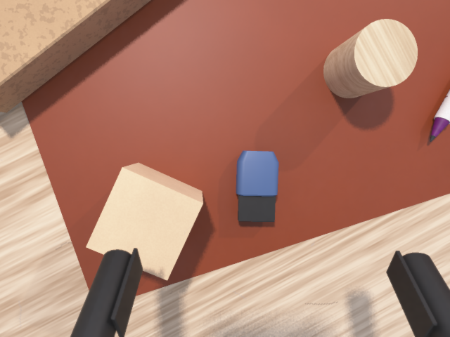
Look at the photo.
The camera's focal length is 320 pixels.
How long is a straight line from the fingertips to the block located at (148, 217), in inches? roughly 2.2 inches
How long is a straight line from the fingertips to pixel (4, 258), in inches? roughly 5.9 inches
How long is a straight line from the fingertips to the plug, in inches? roughly 2.6 inches
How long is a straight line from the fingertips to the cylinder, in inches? roughly 4.1 inches
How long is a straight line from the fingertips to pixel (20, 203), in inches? roughly 5.5 inches
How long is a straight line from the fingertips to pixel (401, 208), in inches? roughly 4.8 inches
